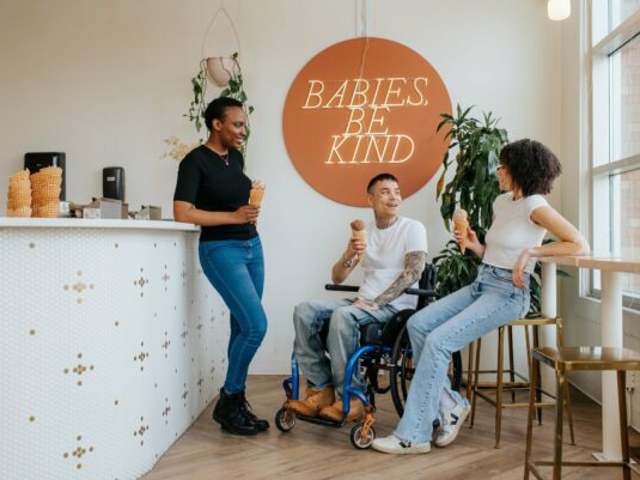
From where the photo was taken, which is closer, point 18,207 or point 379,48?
point 18,207

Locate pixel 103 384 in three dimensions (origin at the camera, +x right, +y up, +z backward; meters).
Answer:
(-0.79, -0.53, -2.48)

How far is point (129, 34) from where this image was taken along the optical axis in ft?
15.9

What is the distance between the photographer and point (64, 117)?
485 centimetres

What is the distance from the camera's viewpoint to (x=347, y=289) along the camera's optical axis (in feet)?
11.4

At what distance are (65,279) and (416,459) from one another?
63.8 inches

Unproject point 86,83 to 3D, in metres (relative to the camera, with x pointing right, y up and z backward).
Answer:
(-1.66, 1.11, -4.85)

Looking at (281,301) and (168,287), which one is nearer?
(168,287)

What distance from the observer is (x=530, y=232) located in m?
2.93

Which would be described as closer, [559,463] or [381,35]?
[559,463]

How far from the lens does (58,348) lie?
2.34m

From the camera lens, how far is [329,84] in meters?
4.73

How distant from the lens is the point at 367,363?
126 inches

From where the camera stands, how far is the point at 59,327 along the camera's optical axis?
2335 millimetres

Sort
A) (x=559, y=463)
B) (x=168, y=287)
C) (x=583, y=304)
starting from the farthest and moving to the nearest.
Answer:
1. (x=583, y=304)
2. (x=168, y=287)
3. (x=559, y=463)

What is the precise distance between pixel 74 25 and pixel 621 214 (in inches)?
151

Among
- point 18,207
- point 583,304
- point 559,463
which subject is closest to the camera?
point 559,463

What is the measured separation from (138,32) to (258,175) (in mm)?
1337

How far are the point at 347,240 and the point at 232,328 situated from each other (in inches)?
56.1

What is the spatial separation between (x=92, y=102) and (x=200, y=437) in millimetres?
2709

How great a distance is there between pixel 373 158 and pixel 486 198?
104 centimetres

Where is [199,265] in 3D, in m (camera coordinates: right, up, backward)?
(-0.65, -0.14, -3.66)

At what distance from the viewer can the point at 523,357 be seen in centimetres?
452
